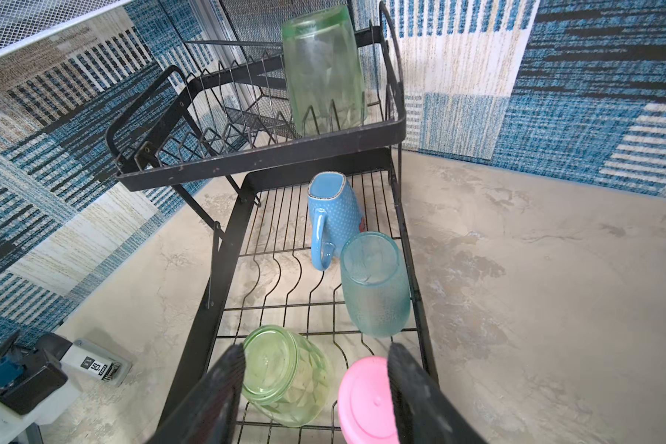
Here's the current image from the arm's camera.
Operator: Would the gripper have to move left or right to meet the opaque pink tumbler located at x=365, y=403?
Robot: Looks like right.
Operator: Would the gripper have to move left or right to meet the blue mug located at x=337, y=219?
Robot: Looks like right.
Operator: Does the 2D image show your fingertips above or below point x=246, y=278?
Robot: The fingertips appear below point x=246, y=278 in the 2D image.
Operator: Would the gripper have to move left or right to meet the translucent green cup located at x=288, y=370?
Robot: Looks like left.
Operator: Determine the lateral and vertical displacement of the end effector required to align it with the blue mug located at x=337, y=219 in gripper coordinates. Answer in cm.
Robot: Aligning the claw with the blue mug located at x=337, y=219 in the end effector's frame takes 2.7cm right and 6.1cm down.
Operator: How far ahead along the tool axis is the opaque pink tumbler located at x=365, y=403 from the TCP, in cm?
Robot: 4.9cm forward.
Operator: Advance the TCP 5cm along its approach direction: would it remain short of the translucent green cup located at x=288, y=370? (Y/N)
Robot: Y
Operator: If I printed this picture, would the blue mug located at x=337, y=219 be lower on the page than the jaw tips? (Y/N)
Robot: N.
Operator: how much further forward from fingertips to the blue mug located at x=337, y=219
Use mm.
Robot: Still 237mm.
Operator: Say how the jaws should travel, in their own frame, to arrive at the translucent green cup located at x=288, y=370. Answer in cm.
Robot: It's 2.6cm left, 13.3cm down and 8.7cm forward in the gripper's frame.
